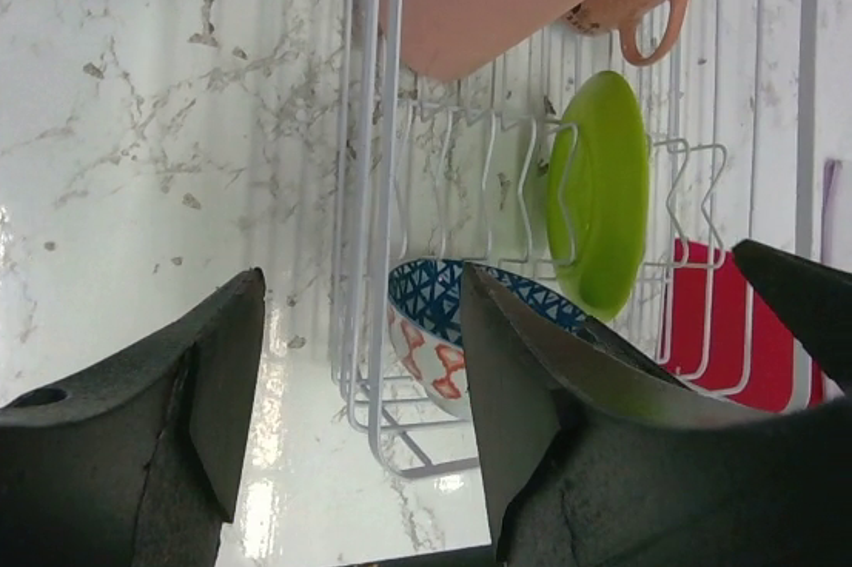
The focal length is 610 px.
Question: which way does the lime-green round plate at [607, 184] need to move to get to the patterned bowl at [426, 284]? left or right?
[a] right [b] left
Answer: b

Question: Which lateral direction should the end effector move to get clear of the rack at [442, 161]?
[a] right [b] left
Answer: b

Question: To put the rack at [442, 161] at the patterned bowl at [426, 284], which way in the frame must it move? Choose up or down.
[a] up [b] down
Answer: b

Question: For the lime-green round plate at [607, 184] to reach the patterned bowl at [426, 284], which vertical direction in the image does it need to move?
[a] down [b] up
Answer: a

